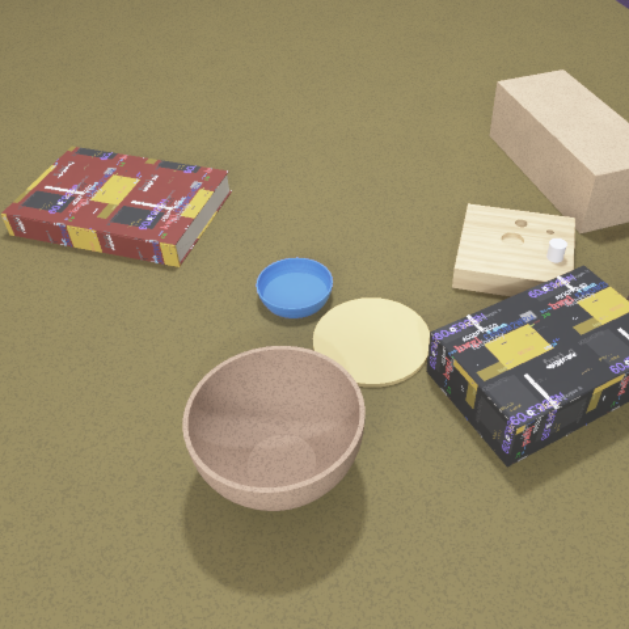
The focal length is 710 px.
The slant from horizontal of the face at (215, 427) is 59°.
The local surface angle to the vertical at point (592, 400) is 0°.
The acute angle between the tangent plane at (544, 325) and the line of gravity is 90°.
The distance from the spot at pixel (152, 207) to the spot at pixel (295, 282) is 0.158 metres.
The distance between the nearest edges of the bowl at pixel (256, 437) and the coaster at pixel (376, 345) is 0.042 metres.
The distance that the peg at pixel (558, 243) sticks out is 0.015 metres.
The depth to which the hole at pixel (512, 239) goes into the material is 0.005 metres.
